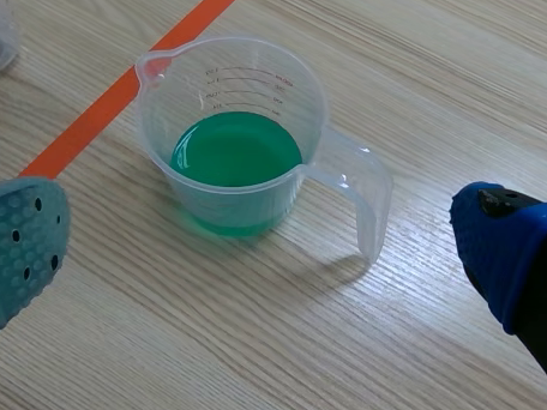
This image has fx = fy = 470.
Q1. Could you estimate how far the green cup at pixel (x=238, y=146) is from the camera?
A1. 29.5 centimetres

Q2. Given 70 centimetres, is the surface at (x=395, y=236) nearer the camera than that? Reply YES or NO.
A2. YES

Q3. which is deeper the surface at (x=221, y=182) or the surface at (x=377, y=54)
A3. the surface at (x=377, y=54)

Q4. Guess how far the surface at (x=215, y=281) is from the lens.
A4. 27.9 centimetres

Q5. is the surface at (x=84, y=401) behind the surface at (x=22, y=154) depth-wise
Reply YES or NO.
A5. NO

